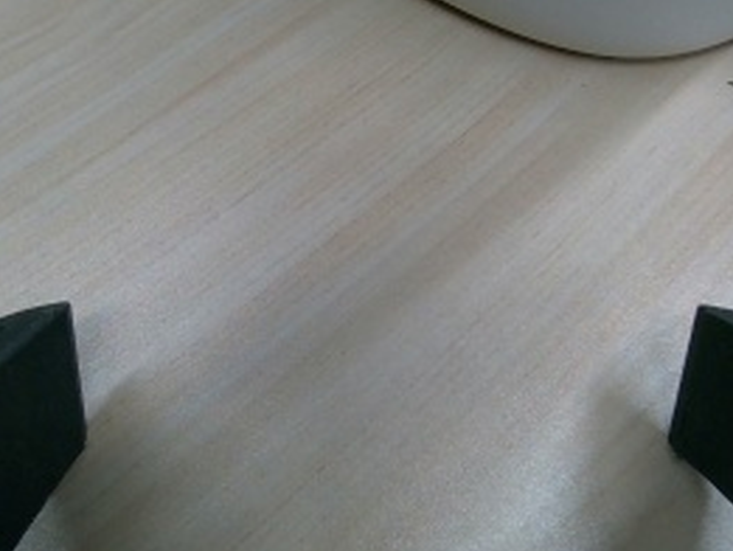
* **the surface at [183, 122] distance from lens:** 0.12 m
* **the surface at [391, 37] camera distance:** 0.14 m
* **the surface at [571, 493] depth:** 0.10 m
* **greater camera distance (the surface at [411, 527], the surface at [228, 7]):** The surface at [228, 7]
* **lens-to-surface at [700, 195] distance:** 0.12 m
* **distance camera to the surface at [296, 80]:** 0.13 m
